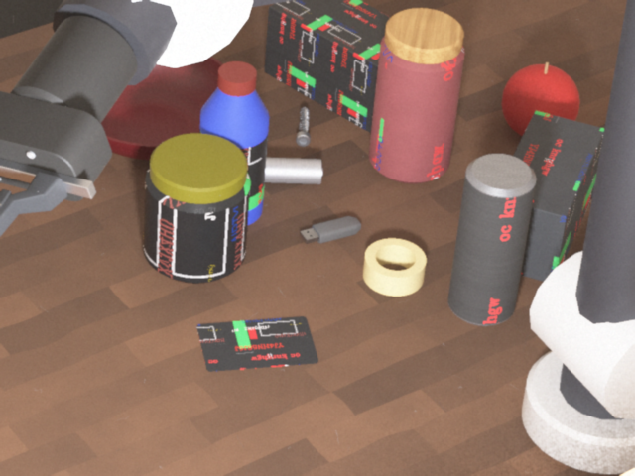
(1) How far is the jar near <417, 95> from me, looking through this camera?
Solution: Depth: 1.87 m.
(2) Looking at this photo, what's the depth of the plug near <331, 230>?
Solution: Around 1.86 m.
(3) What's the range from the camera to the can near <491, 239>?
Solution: That's 1.73 m.
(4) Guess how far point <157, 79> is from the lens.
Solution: That's 1.99 m.
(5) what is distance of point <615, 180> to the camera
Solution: Estimated at 1.54 m.
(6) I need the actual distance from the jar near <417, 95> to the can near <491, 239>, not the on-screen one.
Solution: About 0.18 m apart.
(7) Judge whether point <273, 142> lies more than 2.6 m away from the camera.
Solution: No
